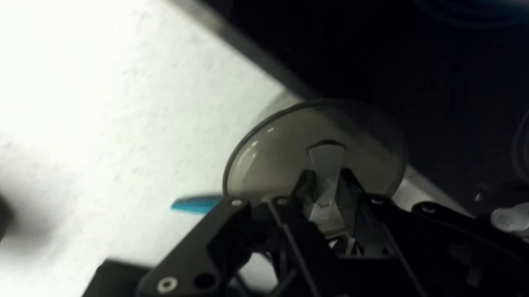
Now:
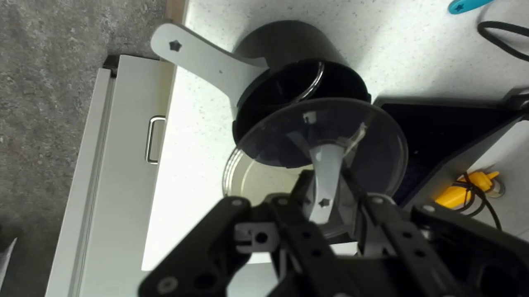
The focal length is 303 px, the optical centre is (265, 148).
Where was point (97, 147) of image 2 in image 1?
out of view
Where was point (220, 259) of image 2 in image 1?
on the gripper
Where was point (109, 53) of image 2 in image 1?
out of view
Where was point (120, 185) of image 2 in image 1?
out of view
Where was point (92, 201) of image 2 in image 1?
out of view
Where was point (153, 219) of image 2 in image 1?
out of view
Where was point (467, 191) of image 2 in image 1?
out of view
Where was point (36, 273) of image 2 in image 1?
out of view
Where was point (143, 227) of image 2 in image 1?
out of view
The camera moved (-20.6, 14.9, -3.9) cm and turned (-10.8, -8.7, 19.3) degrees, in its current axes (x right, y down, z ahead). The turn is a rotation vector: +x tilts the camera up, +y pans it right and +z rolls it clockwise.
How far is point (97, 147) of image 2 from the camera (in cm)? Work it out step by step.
Match in image 1: out of view, so can't triangulate
Depth ≈ 75.4 cm
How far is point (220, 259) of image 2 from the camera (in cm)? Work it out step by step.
Match in image 1: it moves with the camera, so can't triangulate
Depth ≈ 9.7 cm
